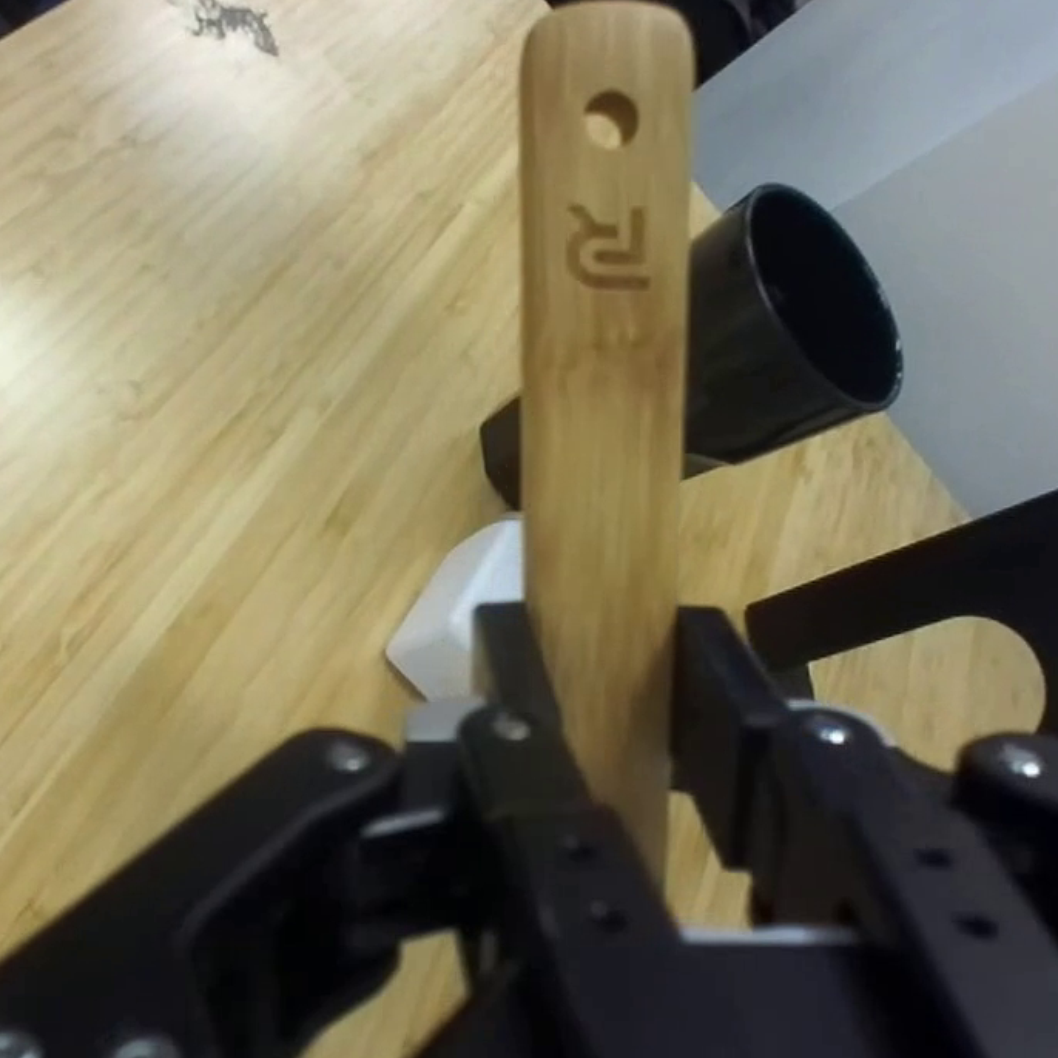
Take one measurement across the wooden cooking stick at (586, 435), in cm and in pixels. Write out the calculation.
Real size ≈ 2.2 cm
Endpoints: (522, 434), (682, 438)
Size in the image = √((682 − 522)² + (438 − 434)²) = 160 px
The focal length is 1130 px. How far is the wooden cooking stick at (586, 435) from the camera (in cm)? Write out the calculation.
Depth = focal length × real size ÷ size in the image = 1130 × 2.2 ÷ 160 = 15.5 cm
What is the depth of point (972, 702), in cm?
61.6
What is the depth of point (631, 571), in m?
0.16
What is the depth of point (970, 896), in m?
0.09
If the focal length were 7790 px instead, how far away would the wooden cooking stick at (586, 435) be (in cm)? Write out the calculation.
Depth = focal length × real size ÷ size in the image = 7790 × 2.2 ÷ 160 = 107.1 cm
